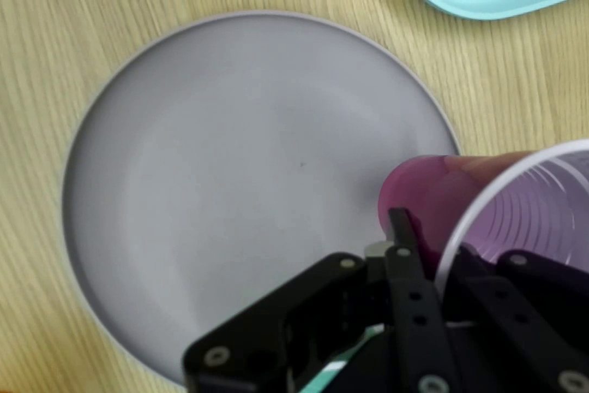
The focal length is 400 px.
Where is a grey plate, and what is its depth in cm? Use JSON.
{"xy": [251, 127], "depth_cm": 26.1}
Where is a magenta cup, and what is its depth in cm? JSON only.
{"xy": [578, 205], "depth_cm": 16.5}
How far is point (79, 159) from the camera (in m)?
0.256
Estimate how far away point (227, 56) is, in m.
0.252
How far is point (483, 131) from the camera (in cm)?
27.6
